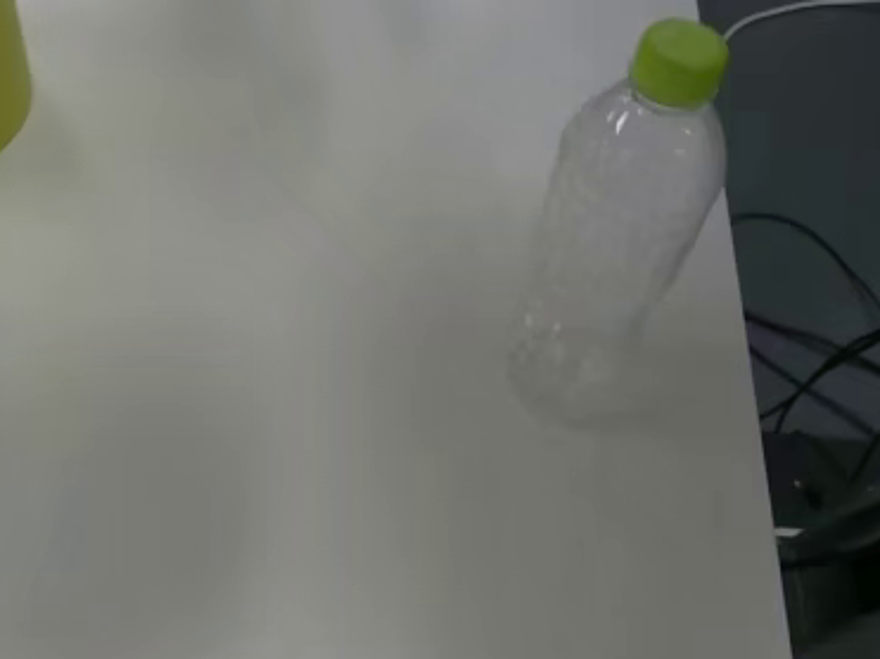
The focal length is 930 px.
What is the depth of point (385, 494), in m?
0.461
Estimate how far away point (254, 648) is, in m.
0.421
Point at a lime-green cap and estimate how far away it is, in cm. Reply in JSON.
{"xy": [684, 65], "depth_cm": 31.6}
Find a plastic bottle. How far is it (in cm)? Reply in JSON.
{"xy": [627, 186], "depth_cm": 35.2}
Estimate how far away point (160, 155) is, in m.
0.573
